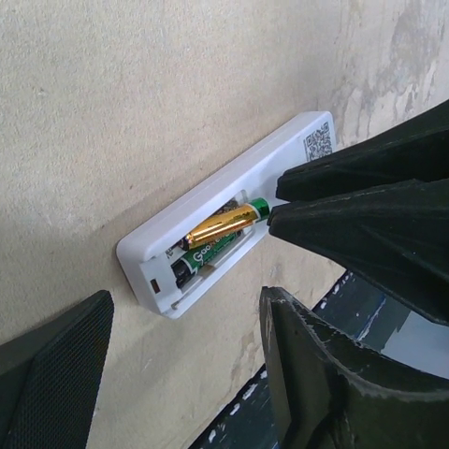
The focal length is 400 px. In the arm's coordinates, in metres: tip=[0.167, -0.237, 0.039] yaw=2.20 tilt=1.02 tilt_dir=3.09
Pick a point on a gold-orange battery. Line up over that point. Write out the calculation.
Gold-orange battery: pixel (224, 224)
Going straight down, the gripper lands at: (166, 286)
Offset right in the image: about 0.027 m
Offset up in the image: about 0.024 m
Image right, in the arm's axes = (cos(yaw), sin(yaw)) = (cos(2.20), sin(2.20)) = (-0.589, 0.808)
Image up, in the arm's axes = (-sin(yaw), cos(yaw)) = (-0.808, -0.589)
Move = offset right * image right + offset up * image up = 0.027 * (-0.589, 0.808) + 0.024 * (-0.808, -0.589) = (-0.035, 0.008) m
Goal = tip + move = (0.167, -0.237) + (-0.035, 0.008) = (0.132, -0.229) m
Distance to move = sqrt((-0.035)^2 + 0.008^2) = 0.036 m
Lined up already (within 0.02 m)? 0.036 >= 0.02, so no
